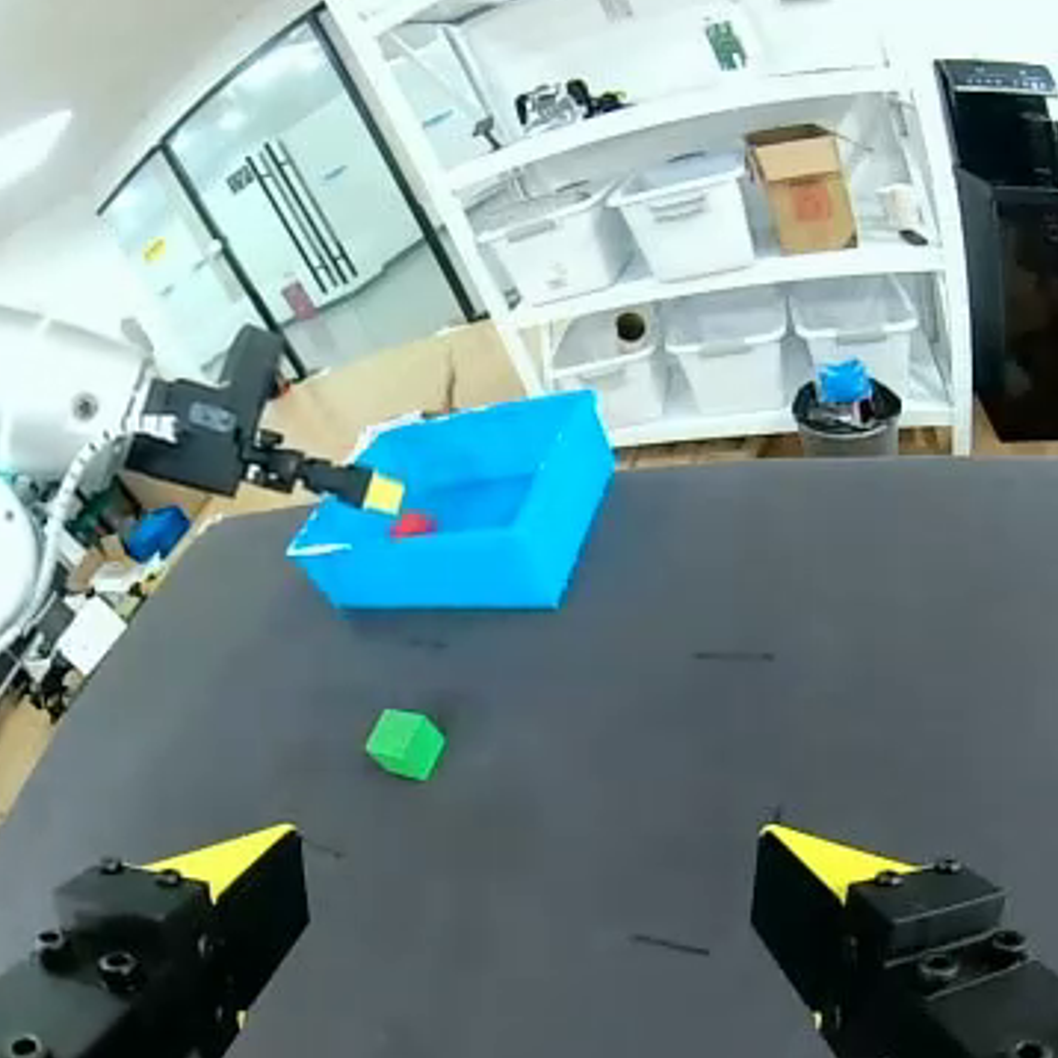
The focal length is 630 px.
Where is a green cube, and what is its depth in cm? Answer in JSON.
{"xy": [403, 743], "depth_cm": 34.6}
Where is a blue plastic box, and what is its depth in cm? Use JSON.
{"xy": [509, 477], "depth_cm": 54.3}
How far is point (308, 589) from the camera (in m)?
0.558
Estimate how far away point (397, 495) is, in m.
0.396
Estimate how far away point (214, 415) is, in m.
0.328
